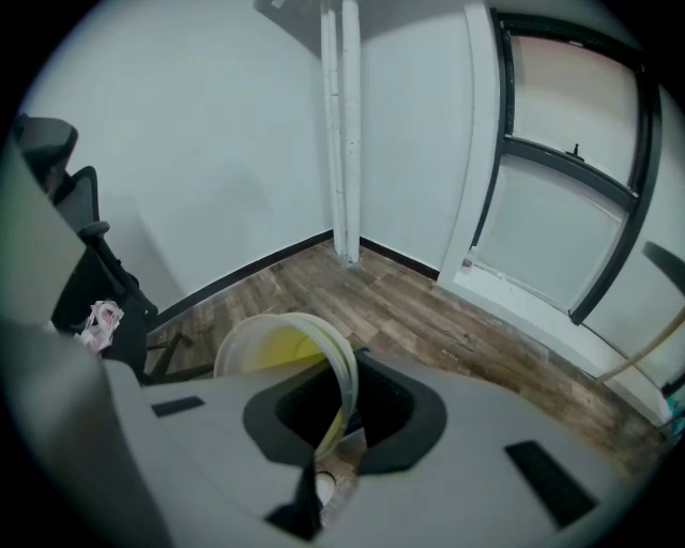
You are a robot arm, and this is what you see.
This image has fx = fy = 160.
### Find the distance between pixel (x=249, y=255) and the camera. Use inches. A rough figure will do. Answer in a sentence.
Its depth is about 43 in.

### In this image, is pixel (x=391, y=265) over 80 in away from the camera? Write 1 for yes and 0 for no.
0

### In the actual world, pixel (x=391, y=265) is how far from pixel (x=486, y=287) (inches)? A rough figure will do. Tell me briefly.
26 in

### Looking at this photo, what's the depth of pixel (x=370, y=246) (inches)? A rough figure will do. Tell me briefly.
Depth: 52 in.

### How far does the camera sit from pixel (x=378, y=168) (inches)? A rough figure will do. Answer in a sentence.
I'd say 36 in.

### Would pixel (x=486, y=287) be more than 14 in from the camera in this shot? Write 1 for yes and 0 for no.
1

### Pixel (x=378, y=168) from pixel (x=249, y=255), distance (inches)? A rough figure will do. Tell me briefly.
43 in

